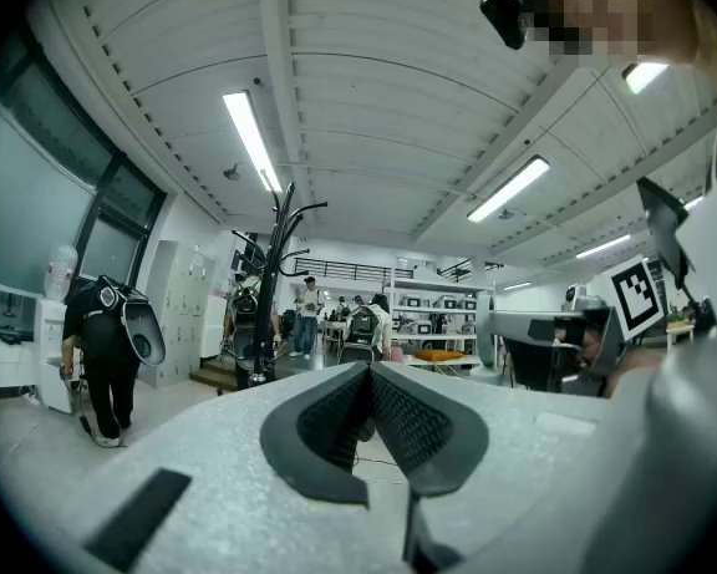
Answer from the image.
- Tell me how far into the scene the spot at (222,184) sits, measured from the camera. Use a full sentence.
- The spot at (222,184) lies at roughly 2.07 m from the camera.
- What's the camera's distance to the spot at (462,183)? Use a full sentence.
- Measured from the camera, the spot at (462,183) is 1.86 m away.
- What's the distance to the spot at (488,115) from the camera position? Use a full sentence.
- The camera is separated from the spot at (488,115) by 1.03 m.
